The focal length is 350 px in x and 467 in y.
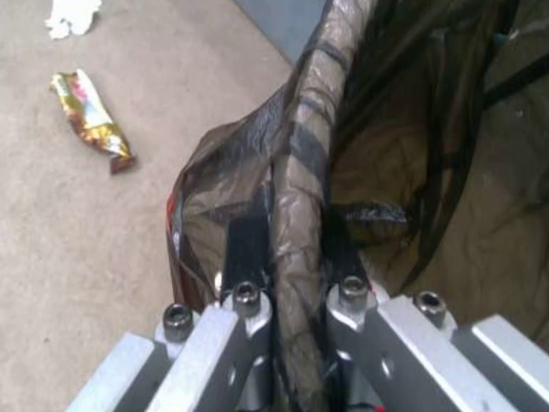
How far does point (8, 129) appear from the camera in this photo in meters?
0.555

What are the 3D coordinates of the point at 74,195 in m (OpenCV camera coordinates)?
(-0.304, -0.012, 0.523)

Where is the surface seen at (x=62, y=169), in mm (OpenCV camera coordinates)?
(-335, -43, 540)

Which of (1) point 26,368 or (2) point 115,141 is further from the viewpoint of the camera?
(2) point 115,141

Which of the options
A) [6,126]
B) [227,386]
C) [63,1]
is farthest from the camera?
[63,1]

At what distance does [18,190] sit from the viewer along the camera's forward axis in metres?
0.510

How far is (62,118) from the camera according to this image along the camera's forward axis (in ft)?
1.918

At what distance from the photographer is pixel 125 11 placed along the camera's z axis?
2.435 feet

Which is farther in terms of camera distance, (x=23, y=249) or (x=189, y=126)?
(x=189, y=126)

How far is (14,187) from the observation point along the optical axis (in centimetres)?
51.2

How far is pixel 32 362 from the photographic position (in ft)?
1.358

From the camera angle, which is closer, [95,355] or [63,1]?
[95,355]

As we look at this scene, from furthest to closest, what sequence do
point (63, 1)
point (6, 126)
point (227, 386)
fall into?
point (63, 1), point (6, 126), point (227, 386)

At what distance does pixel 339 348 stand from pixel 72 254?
487mm

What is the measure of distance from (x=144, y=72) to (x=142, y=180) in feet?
0.653

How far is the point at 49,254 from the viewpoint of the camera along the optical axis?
0.477 m

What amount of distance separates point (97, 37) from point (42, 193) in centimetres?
29.5

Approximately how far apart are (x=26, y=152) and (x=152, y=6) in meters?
0.369

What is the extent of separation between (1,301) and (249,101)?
18.37 inches

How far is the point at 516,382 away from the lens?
78mm

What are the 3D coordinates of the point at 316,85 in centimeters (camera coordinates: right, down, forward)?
(1.4, -3.0, 12.0)

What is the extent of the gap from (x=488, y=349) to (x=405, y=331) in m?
0.018

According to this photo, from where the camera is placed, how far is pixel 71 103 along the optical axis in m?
0.583
